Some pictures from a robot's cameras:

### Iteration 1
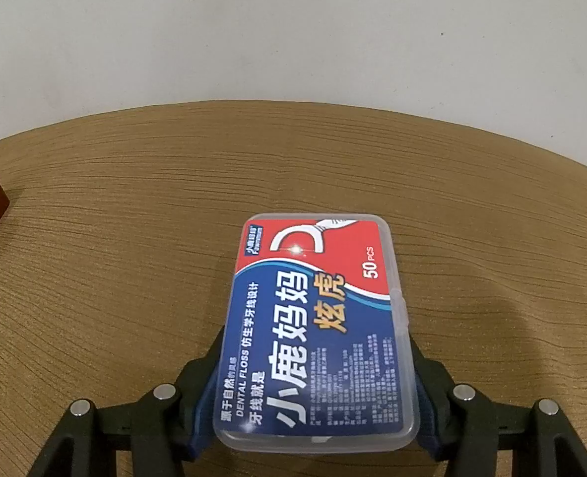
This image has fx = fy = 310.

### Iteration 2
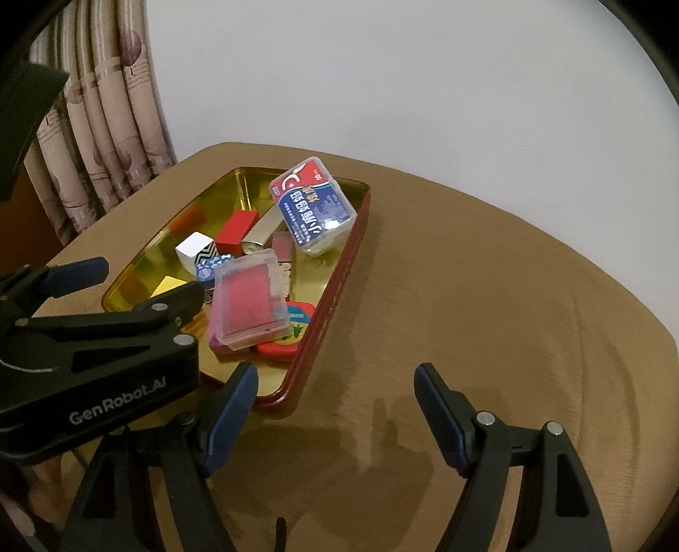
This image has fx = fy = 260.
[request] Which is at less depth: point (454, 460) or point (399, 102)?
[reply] point (454, 460)
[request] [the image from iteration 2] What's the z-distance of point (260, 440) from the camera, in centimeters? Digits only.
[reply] 16.6
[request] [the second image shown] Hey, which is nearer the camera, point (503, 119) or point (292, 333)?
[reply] point (292, 333)
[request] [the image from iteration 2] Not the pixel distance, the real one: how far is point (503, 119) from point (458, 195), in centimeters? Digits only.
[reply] 15.5
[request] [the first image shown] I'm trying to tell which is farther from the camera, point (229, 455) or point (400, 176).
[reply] point (400, 176)
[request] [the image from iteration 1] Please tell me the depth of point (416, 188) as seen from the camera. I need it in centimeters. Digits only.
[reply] 20.8
